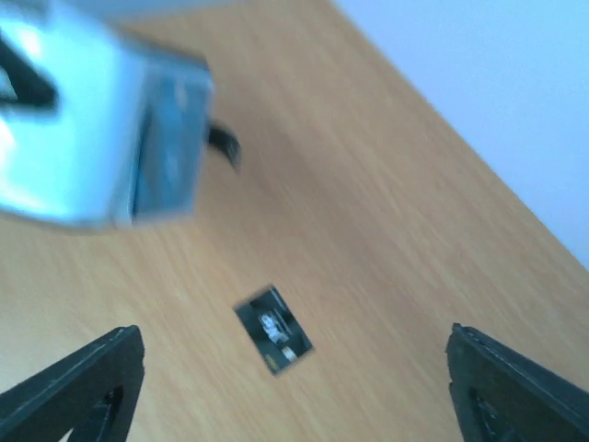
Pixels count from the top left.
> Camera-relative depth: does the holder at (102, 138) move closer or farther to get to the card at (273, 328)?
farther
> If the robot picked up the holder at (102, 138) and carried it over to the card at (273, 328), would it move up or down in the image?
down
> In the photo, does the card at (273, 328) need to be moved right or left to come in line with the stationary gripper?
right
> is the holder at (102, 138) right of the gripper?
no
